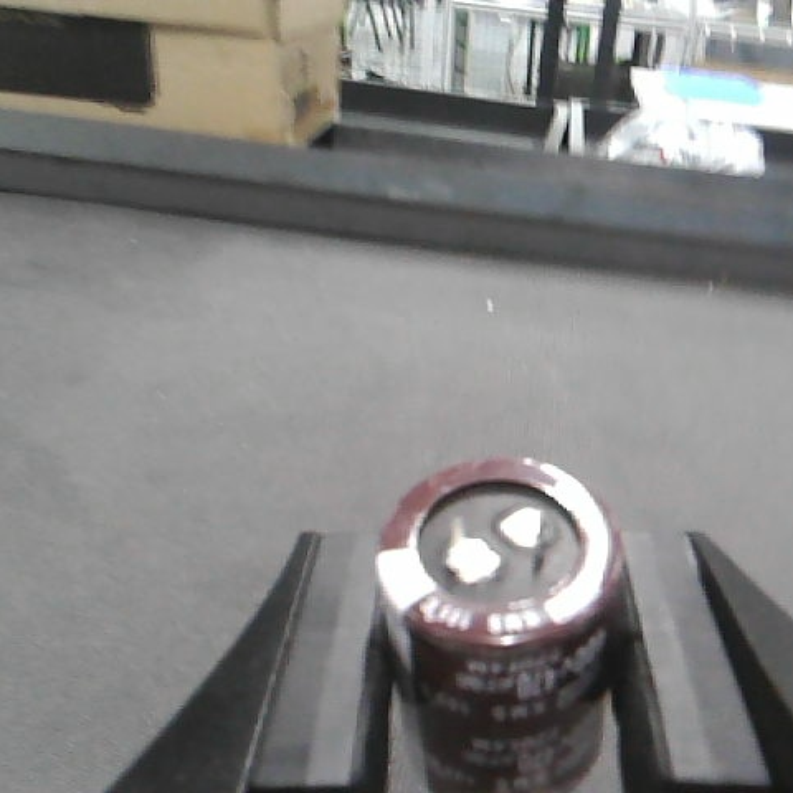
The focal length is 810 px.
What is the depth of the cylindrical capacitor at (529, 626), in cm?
9.6
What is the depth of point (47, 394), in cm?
51.2
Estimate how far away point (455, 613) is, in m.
0.095
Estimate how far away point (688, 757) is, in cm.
8.0
